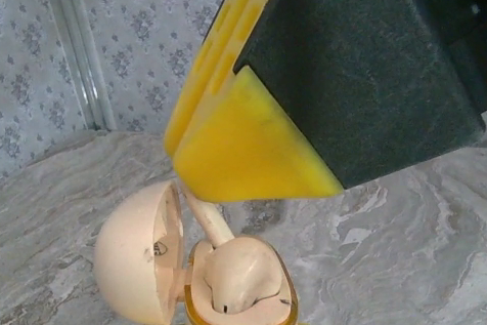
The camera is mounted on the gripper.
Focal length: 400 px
- How wide is the earbud at <242, 276>, so I know how far to open the claw, in cm? Leave out the unit.
= 1.5
